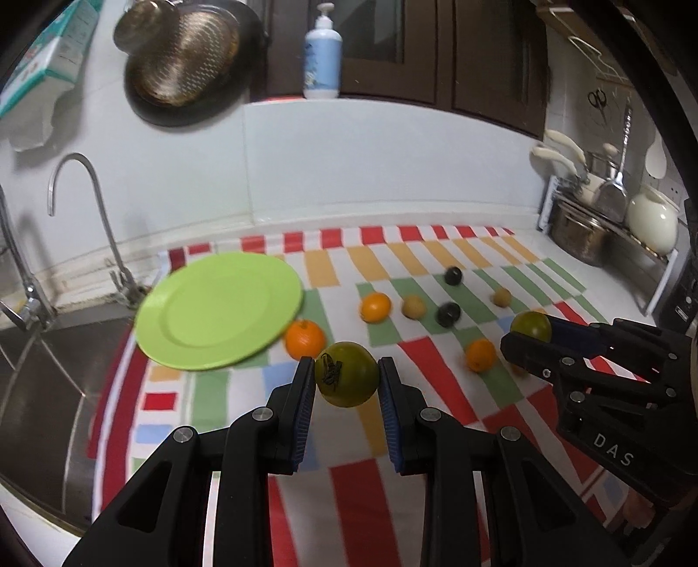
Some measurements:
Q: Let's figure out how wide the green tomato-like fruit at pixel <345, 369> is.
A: About 2.7 centimetres.
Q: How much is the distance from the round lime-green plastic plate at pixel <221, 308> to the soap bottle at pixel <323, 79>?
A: About 37.2 centimetres.
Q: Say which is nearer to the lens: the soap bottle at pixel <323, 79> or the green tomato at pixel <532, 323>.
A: The green tomato.
